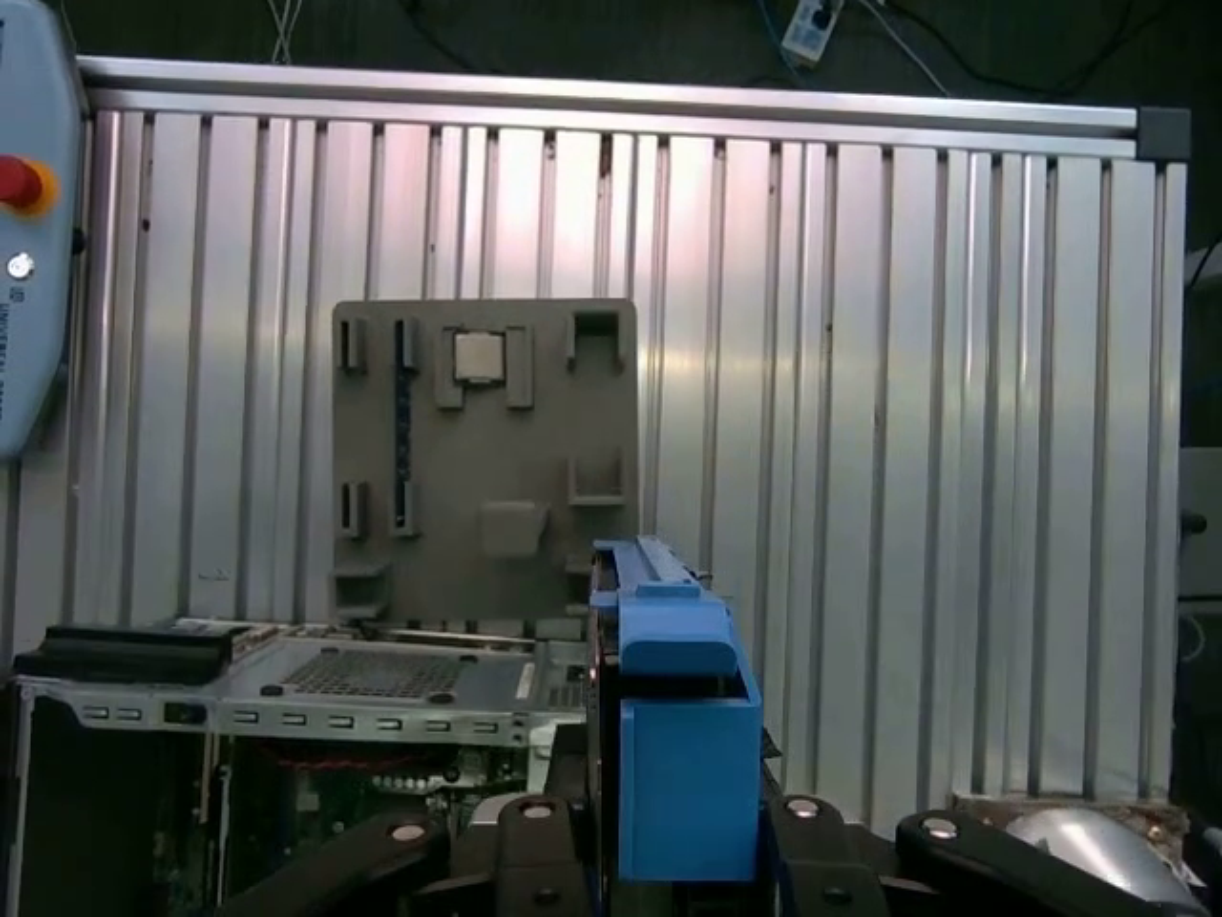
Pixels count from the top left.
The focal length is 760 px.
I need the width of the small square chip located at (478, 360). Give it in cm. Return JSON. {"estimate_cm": 3.2}
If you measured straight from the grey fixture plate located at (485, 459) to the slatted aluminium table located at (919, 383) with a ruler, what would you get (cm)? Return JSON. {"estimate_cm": 30.8}
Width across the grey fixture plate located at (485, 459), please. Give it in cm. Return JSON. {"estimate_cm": 20.9}
